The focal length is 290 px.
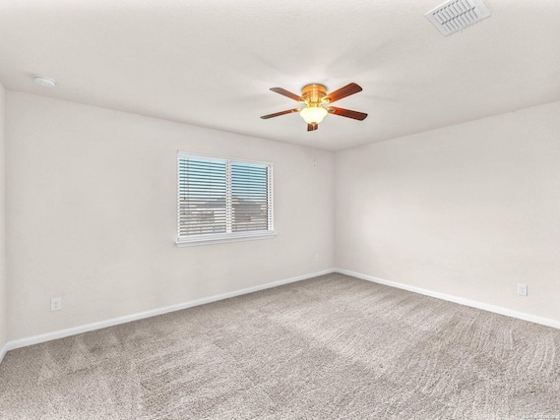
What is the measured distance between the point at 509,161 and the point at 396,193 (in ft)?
4.99

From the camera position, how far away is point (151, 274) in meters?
3.53

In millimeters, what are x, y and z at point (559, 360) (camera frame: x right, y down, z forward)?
(2324, 1251, 2303)

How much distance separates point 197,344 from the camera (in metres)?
2.78

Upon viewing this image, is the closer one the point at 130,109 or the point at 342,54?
the point at 342,54

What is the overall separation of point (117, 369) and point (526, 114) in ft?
15.6

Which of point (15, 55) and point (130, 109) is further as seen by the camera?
point (130, 109)

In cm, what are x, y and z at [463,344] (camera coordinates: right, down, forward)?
(172, 126, 264)

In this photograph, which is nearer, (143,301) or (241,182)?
(143,301)

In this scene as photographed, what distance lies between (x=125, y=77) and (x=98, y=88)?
0.41 metres

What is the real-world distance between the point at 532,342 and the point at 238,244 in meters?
3.50

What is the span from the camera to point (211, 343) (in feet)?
9.18

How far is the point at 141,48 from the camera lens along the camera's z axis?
2.04 meters

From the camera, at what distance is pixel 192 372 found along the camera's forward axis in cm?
232

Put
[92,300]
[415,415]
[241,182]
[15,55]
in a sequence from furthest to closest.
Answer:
1. [241,182]
2. [92,300]
3. [15,55]
4. [415,415]

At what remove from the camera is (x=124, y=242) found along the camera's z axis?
335 cm

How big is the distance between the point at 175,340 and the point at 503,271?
3.76 metres

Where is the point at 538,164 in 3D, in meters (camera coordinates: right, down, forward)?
(2.84, -0.49, 3.05)

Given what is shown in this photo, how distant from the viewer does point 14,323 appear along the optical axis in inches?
109

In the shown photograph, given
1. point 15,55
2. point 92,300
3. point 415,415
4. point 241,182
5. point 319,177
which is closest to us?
point 415,415

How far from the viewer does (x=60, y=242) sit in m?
2.98

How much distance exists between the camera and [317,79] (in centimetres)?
241

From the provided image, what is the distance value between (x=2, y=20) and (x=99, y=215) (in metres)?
1.88
